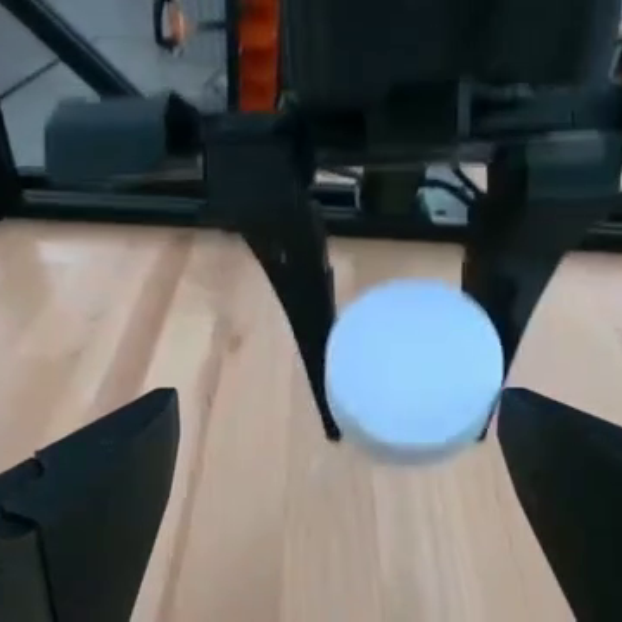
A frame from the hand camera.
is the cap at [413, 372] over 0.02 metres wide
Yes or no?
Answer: yes
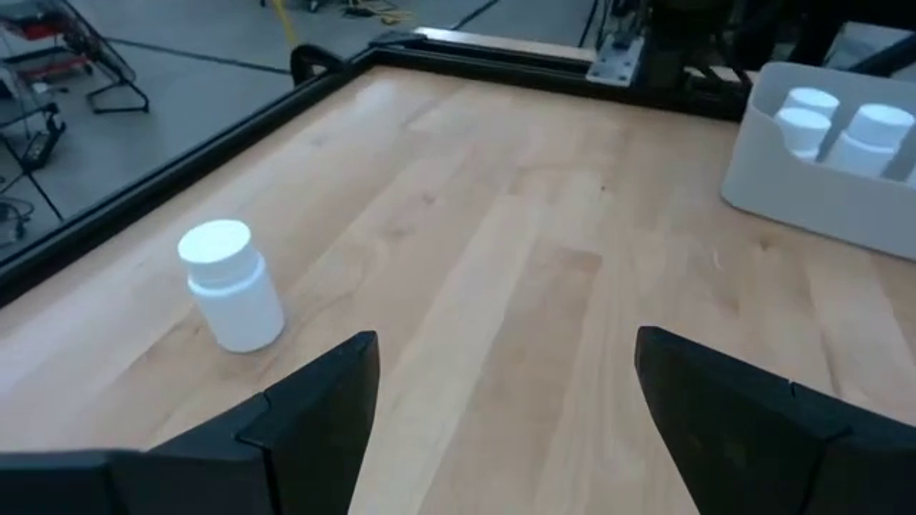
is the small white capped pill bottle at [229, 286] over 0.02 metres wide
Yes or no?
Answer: yes
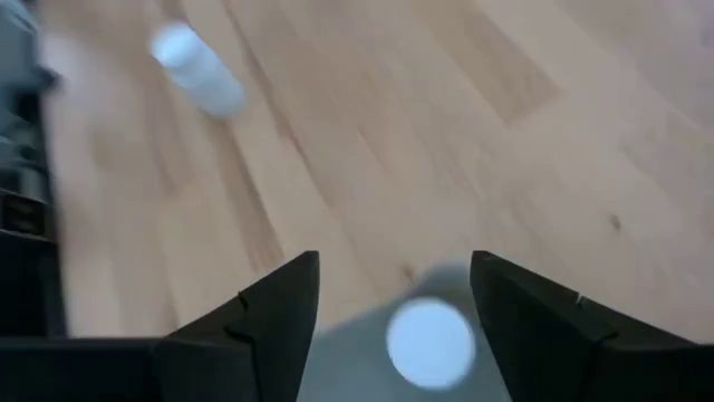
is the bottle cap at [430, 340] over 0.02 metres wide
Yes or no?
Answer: yes
